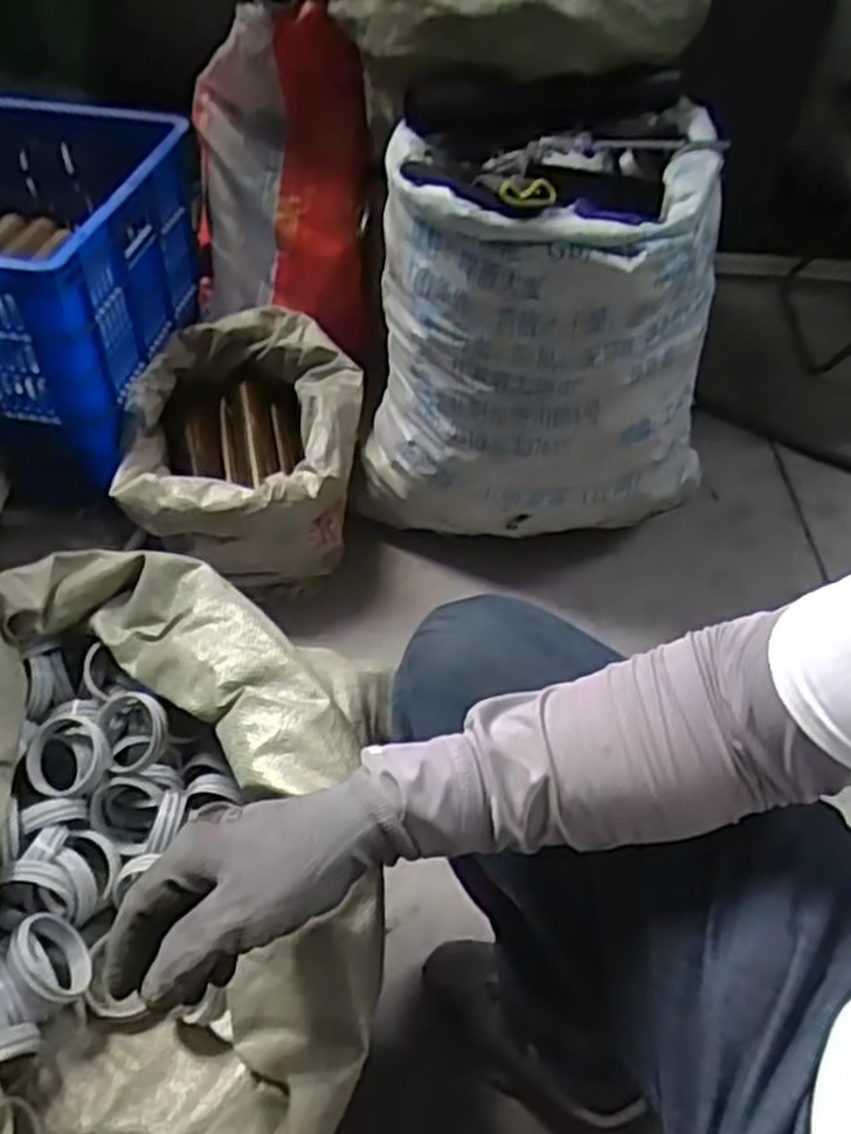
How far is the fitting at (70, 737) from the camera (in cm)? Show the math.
Edges: (25, 755), (110, 755)
Actual size: about 6.5 cm
Size in the image = 110 - 25 = 85 px
Focal length: about 880 px
Depth = focal length * actual size / size in the image = 880 * 6.5 / 85 = 67.3 cm
